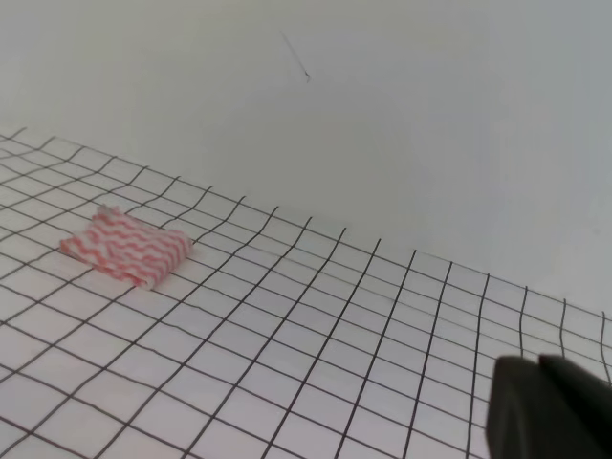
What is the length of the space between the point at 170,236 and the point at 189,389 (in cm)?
24.2

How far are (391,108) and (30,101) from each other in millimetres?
525

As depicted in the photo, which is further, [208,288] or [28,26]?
[28,26]

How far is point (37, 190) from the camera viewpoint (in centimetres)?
70.6

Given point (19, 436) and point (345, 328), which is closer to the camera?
point (19, 436)

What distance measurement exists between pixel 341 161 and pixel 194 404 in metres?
0.394

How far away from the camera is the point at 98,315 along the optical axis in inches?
21.38

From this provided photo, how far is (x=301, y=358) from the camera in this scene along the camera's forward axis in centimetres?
56.4

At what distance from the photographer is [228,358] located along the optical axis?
0.536 metres

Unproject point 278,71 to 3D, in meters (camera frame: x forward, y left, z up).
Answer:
(0.725, 0.021, 0.218)

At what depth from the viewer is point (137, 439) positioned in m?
0.435

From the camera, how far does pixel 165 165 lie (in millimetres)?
828

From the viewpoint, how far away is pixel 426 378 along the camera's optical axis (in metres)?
0.587

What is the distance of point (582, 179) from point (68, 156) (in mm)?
658

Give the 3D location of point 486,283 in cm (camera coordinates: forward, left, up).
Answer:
(76.8, -25.0, -4.9)

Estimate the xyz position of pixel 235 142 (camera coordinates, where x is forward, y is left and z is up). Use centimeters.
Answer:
(78.7, 8.1, 14.1)

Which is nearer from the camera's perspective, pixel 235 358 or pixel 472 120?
pixel 235 358

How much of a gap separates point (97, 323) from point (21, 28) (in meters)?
0.503

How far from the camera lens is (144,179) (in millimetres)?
798

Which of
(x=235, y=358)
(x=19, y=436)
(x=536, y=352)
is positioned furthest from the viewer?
(x=536, y=352)

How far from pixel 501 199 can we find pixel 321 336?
296 mm

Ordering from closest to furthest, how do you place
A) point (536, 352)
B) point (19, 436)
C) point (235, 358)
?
point (19, 436) < point (235, 358) < point (536, 352)

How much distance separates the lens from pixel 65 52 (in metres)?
0.803
